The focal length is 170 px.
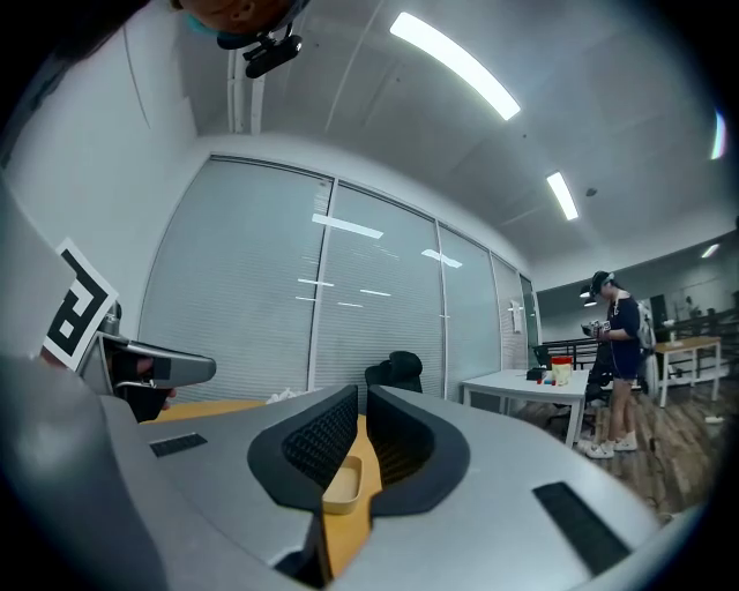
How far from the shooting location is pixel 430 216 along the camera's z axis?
1.631 meters

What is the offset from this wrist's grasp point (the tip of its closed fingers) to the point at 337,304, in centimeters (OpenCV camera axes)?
(-18.1, -1.7, 97.8)

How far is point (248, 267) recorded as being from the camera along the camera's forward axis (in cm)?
89.8

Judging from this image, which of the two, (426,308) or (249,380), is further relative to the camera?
(426,308)

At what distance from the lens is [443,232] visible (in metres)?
1.712

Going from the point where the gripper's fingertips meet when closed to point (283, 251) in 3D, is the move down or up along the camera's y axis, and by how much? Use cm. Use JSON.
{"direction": "up", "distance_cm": 34.7}

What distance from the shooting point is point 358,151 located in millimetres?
1443

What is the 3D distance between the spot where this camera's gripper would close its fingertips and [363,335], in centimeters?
102.6

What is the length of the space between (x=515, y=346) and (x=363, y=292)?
2.455 metres

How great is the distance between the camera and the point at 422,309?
1.366m

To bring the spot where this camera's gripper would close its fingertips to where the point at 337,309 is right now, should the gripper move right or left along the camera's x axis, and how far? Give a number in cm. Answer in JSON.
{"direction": "left", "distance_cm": 17.9}

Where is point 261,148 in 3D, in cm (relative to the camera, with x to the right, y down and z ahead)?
(-86.0, -122.1, 102.5)

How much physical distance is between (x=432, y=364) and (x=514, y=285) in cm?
226.4

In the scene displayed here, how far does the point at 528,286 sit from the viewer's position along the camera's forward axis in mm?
2755

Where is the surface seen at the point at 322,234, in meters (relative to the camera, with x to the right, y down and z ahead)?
(-0.305, -0.434, 1.130)

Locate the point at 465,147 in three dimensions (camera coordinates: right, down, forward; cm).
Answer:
(129.2, -199.4, 168.8)

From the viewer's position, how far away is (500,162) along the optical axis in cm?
177.2

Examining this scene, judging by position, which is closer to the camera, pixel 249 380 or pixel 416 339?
pixel 249 380

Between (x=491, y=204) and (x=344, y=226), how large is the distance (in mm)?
2974

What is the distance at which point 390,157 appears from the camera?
1.629m

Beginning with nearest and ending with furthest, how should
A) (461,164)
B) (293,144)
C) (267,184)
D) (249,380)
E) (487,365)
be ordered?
(249,380) → (267,184) → (293,144) → (487,365) → (461,164)

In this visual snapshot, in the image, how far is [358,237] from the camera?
124.3 centimetres

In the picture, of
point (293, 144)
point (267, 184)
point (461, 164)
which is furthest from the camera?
point (461, 164)

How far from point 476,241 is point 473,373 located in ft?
5.163

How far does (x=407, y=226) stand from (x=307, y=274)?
98.1 cm

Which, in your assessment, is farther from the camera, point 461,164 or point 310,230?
point 461,164

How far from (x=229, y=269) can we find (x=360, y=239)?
2.913 ft
